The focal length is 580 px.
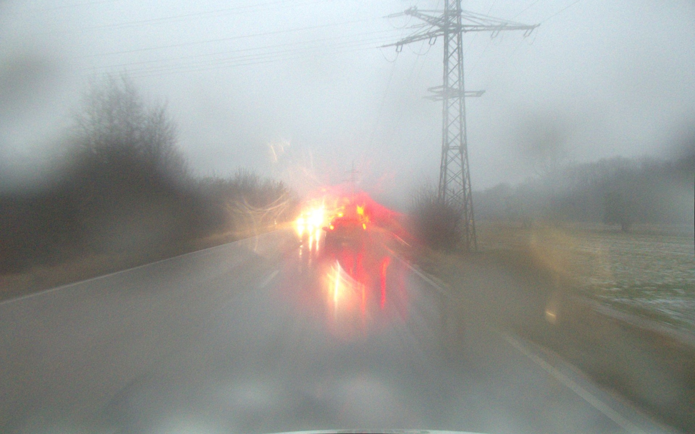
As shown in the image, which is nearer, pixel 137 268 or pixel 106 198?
pixel 137 268

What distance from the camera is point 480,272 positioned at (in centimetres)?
1461

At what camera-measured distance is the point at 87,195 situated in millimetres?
22960

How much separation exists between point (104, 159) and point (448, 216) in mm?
16447

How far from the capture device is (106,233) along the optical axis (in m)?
23.7

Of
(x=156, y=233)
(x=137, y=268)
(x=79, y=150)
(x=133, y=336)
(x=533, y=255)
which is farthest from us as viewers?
(x=156, y=233)

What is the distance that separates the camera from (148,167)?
32.2m

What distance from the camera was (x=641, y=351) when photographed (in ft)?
25.8

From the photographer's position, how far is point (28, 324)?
16.7ft

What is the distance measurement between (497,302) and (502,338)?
7.35 feet

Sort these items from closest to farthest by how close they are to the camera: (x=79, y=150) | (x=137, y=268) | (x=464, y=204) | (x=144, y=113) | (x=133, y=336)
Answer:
(x=133, y=336), (x=137, y=268), (x=79, y=150), (x=464, y=204), (x=144, y=113)

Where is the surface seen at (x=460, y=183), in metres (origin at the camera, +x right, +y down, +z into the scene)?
(5.30, -1.39, 28.93)

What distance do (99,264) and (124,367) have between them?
10436mm

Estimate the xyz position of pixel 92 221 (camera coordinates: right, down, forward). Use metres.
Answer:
(-10.44, 0.32, 23.40)

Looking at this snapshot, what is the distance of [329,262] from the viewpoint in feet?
63.5

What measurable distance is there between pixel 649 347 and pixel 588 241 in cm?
157

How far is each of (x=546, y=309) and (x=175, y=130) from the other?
31.4 metres

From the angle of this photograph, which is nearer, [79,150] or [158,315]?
[158,315]

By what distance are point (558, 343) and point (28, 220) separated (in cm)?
1750

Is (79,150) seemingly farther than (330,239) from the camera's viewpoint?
Yes

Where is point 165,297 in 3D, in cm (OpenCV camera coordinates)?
(-343, 147, 1073)

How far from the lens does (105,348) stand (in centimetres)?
646

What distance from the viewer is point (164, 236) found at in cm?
3223
